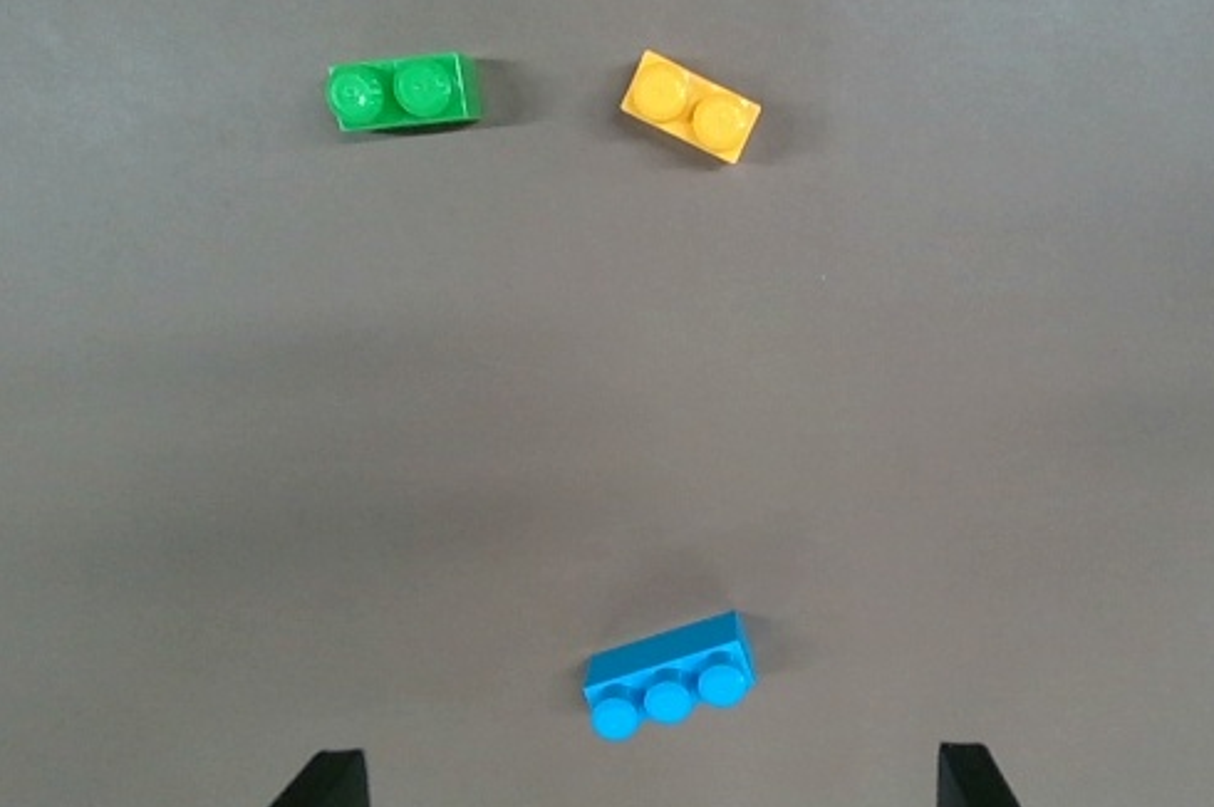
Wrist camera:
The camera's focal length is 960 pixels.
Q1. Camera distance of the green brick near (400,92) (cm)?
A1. Approx. 44.5 centimeters

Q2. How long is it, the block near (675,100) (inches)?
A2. Approx. 2.4 inches

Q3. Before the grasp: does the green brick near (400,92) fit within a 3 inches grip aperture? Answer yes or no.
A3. Yes

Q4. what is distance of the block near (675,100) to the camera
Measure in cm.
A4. Approx. 45.6 centimeters

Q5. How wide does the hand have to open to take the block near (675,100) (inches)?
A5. Approx. 1.3 inches

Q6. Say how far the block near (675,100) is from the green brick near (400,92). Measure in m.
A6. Approx. 0.128 meters

